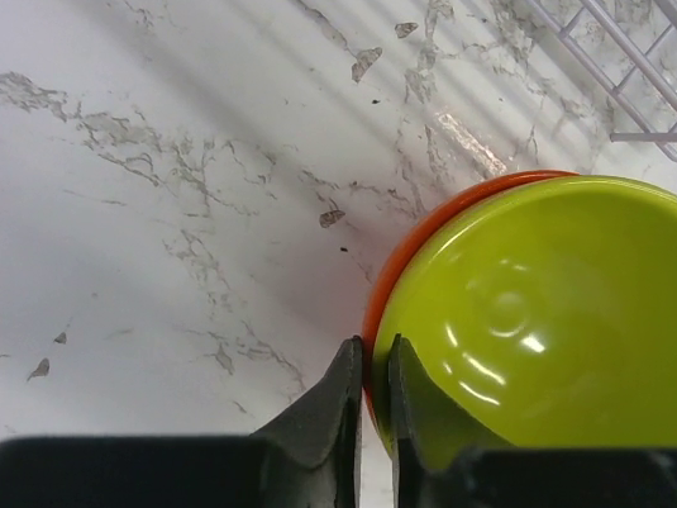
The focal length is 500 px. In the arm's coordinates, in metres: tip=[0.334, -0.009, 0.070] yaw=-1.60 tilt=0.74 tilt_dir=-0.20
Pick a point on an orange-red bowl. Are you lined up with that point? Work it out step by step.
Orange-red bowl: pixel (378, 299)
Spot straight below the gripper: (378, 350)
Offset right in the image ~ 0.000 m
Offset up in the image ~ 0.016 m
Image right, in the arm's axes = (cos(yaw), sin(yaw)) = (cos(-1.60), sin(-1.60)) = (-0.029, -1.000)
Image up, in the arm's axes = (-sin(yaw), cos(yaw)) = (1.000, -0.029)
Move = offset right * image right + offset up * image up = 0.000 * (-0.029, -1.000) + 0.016 * (1.000, -0.029) = (0.016, 0.000) m
New position = tip + move = (0.334, -0.009) + (0.016, 0.000) = (0.350, -0.009) m
Length of the move = sqrt(0.016**2 + 0.000**2) = 0.016 m
Lined up (within 0.02 m)? 0.016 < 0.02, so yes
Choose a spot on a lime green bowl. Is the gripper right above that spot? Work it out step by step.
Lime green bowl: pixel (567, 312)
Spot straight below the gripper: (378, 350)
Offset right in the image ~ 0.067 m
Offset up in the image ~ 0.007 m
Image right, in the arm's axes = (cos(yaw), sin(yaw)) = (cos(-1.60), sin(-1.60)) = (-0.029, -1.000)
Image up, in the arm's axes = (-sin(yaw), cos(yaw)) = (1.000, -0.029)
Move = offset right * image right + offset up * image up = 0.067 * (-0.029, -1.000) + 0.007 * (1.000, -0.029) = (0.005, -0.067) m
New position = tip + move = (0.334, -0.009) + (0.005, -0.067) = (0.339, -0.076) m
Length of the move = sqrt(0.005**2 + (-0.067)**2) = 0.067 m
Lined up (within 0.02 m)? 0.067 >= 0.02, so no
